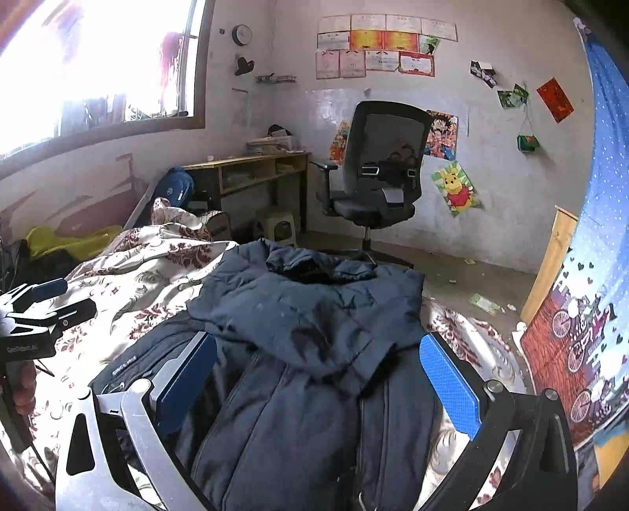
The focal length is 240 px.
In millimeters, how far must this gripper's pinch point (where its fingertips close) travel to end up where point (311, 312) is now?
274

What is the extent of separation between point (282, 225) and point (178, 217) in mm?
1003

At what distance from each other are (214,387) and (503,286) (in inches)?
72.89

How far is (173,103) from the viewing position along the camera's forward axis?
3.170 feet

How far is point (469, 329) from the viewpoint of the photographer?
432 millimetres

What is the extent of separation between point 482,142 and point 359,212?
1.268 metres

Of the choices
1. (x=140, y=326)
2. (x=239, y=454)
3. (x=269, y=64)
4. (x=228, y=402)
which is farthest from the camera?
(x=269, y=64)

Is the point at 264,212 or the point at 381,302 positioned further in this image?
the point at 264,212

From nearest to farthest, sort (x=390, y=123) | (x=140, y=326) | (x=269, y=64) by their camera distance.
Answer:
1. (x=140, y=326)
2. (x=390, y=123)
3. (x=269, y=64)

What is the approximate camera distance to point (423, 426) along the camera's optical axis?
228 millimetres

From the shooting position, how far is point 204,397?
0.904 feet

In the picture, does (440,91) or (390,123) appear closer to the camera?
(390,123)

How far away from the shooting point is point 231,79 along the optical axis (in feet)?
4.056

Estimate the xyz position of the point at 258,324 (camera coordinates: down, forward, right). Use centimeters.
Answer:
(9.7, 36.3, -9.5)

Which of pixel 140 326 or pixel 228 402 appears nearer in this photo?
pixel 228 402

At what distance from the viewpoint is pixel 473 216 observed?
160.2cm

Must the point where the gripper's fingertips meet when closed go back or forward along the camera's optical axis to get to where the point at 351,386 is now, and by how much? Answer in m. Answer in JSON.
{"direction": "forward", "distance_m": 0.169}

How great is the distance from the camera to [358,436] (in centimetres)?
24.1

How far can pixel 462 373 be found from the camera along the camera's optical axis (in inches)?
2.94

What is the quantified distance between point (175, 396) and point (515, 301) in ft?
5.962

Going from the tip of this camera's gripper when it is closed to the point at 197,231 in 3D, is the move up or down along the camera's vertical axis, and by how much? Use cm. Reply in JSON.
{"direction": "up", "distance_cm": 15.2}

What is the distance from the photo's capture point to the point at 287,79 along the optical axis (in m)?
1.561

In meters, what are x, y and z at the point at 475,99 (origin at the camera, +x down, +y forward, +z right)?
(-1.224, 1.194, 1.170)

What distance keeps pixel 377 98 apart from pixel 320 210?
1077 millimetres

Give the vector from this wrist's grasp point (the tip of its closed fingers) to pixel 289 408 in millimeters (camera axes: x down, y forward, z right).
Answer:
(155, 145, -40)

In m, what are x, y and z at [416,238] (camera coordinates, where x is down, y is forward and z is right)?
(-0.199, 1.866, 0.806)

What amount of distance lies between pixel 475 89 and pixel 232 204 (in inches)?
82.25
